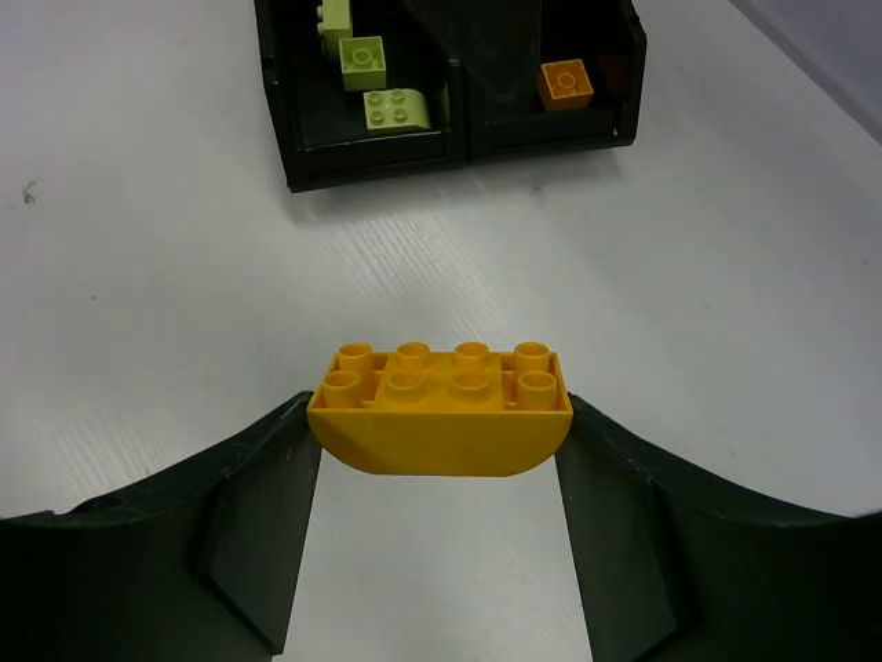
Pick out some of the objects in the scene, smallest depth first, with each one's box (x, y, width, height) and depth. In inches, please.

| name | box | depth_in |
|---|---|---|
| black plastic bin | [467, 0, 179, 161] | 14.4 |
| green toy brick | [364, 90, 67, 45] | 14.9 |
| orange toy brick | [536, 59, 58, 53] | 15.3 |
| black plastic bin | [256, 0, 210, 192] | 15.5 |
| green toy brick | [339, 36, 47, 55] | 15.5 |

